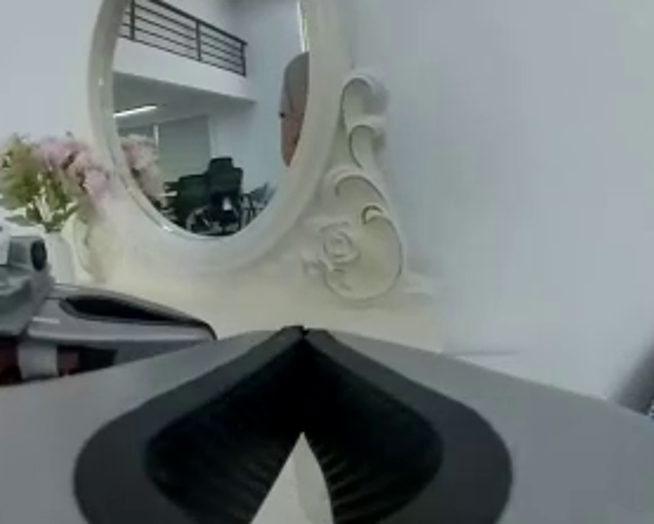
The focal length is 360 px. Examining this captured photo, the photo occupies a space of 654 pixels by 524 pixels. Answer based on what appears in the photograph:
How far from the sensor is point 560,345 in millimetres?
503

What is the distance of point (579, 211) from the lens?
0.442 metres

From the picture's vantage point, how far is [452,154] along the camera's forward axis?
0.462 meters

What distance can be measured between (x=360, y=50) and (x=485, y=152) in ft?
0.745

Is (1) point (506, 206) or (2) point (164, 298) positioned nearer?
(1) point (506, 206)

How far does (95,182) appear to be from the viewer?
0.534 m

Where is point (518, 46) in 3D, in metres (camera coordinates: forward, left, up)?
(0.391, -0.266, 0.274)

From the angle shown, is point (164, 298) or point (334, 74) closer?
point (334, 74)

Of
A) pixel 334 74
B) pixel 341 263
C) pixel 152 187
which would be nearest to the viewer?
pixel 334 74

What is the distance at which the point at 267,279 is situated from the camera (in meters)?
0.545

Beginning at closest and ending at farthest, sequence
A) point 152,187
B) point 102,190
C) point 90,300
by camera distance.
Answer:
1. point 90,300
2. point 102,190
3. point 152,187

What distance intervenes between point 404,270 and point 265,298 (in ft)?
0.703

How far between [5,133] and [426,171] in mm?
1060

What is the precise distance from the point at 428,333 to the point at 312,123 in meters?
0.308

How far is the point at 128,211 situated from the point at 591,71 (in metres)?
0.777

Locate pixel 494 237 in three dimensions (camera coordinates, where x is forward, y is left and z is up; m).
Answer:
(0.482, -0.233, 0.027)

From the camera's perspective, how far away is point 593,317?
0.480 meters

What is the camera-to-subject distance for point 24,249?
6.79 inches

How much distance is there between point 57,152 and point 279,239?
1.388 feet

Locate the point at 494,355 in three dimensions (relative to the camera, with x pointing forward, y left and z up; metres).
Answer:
(0.532, -0.249, -0.148)

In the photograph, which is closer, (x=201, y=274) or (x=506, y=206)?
(x=506, y=206)

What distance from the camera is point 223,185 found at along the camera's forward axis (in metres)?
0.577

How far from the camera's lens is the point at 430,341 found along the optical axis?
0.449 metres
